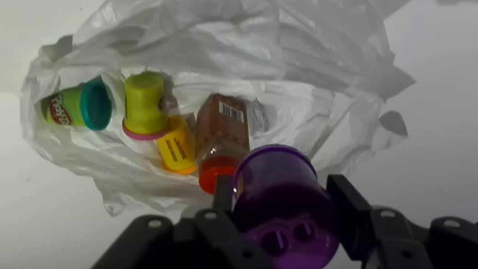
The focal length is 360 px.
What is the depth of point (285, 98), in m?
0.386
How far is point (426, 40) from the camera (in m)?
0.353
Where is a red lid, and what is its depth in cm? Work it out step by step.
Location: (219, 165)
Edges: (200, 185), (230, 156)
Apparent size = √((230 − 200)² + (185 − 156)²) = 42 px
Real size ≈ 3.9 cm
Distance = focal length × real size / apparent size = 360 × 3.9 / 42 = 33.4 cm
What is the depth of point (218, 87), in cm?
37.2
